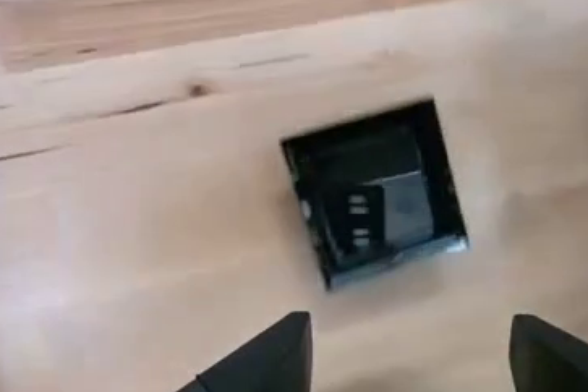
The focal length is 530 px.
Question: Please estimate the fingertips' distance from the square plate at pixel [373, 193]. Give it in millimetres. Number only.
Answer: 117

